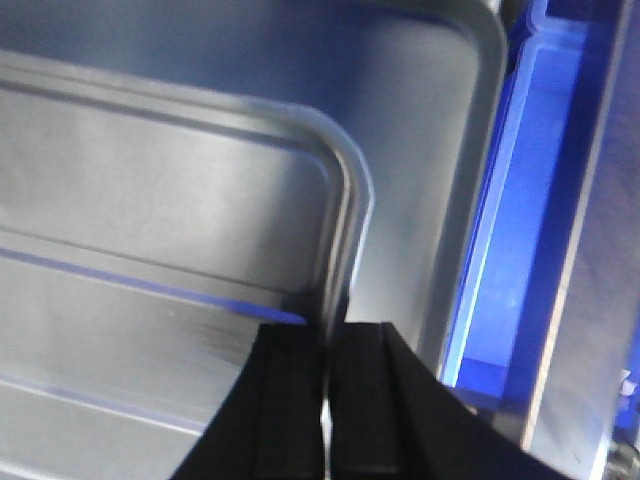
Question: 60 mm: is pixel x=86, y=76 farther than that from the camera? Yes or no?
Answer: Yes

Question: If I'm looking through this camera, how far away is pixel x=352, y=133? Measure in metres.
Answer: About 0.188 m

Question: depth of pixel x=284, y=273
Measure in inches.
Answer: About 5.1 in

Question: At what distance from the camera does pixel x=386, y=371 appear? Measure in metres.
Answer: About 0.096 m

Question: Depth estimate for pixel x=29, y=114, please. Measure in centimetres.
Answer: About 13.8 cm

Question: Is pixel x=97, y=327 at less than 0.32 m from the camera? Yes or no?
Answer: Yes

